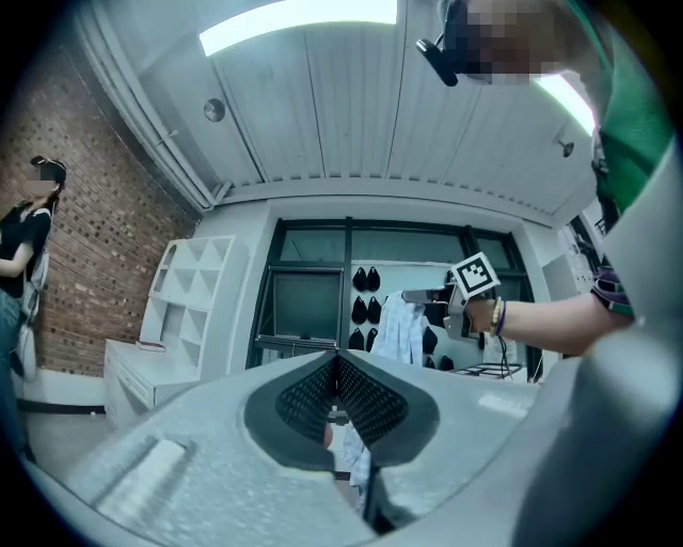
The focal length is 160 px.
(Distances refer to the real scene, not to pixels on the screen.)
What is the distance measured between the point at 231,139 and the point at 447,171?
2508 millimetres

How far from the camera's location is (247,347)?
1.384 metres

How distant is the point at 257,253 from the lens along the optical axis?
1614 millimetres

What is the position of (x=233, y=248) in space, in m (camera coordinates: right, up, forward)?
(-0.888, 0.179, 1.241)

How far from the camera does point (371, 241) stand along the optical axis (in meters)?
2.065

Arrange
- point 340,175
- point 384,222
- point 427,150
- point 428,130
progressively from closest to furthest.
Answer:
point 428,130 → point 427,150 → point 340,175 → point 384,222

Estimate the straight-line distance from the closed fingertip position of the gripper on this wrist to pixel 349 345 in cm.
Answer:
147.3

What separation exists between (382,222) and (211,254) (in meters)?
1.971

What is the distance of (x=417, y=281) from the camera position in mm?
1716

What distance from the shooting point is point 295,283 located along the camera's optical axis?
1861 millimetres

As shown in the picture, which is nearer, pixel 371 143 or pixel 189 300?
pixel 189 300

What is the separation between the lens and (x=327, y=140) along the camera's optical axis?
1391 mm

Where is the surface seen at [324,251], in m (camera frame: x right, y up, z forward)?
(-0.154, 0.227, 2.049)

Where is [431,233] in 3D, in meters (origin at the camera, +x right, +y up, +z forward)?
(1.332, 0.505, 2.055)

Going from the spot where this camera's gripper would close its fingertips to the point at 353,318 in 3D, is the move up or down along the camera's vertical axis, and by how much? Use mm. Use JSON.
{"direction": "down", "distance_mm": 449}

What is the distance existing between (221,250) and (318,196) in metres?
1.227

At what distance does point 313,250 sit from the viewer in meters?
2.068

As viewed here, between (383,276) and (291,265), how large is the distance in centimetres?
103.9

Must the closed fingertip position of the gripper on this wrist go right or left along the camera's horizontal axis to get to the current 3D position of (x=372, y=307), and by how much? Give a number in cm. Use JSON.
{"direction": "right", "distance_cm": 35.5}

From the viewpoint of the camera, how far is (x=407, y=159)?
1508 mm

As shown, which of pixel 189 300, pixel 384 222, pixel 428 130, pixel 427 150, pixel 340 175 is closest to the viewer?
pixel 189 300

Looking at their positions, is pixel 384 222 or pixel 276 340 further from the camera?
pixel 384 222

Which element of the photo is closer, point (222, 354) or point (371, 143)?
point (222, 354)

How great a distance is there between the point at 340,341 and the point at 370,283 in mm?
673

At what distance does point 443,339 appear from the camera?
1.435 m

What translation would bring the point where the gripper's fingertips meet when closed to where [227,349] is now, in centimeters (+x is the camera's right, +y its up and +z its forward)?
(-93.4, -63.3, 102.6)

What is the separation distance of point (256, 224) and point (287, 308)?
103.7 cm
